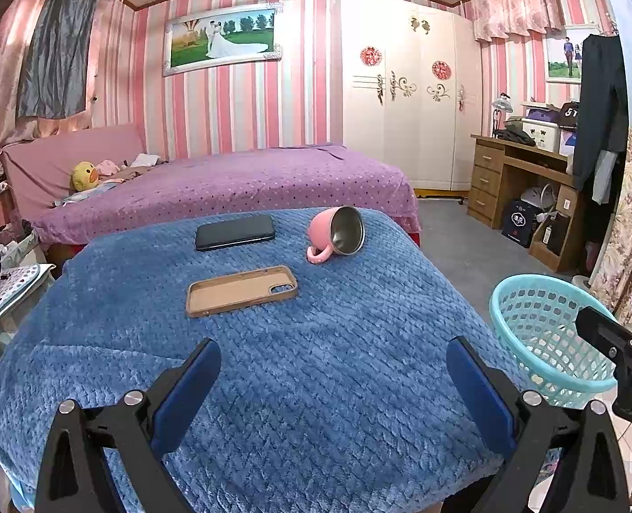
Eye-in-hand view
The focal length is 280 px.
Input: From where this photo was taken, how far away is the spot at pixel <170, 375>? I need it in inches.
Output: about 3.1 in
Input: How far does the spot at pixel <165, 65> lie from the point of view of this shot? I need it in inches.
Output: about 85.9 in
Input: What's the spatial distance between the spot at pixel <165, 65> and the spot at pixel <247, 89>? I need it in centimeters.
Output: about 104.9 cm
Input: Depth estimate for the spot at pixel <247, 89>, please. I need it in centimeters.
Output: about 251.4 cm
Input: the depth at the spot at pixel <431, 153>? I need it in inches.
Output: about 97.3 in
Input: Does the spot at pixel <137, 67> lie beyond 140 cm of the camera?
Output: yep
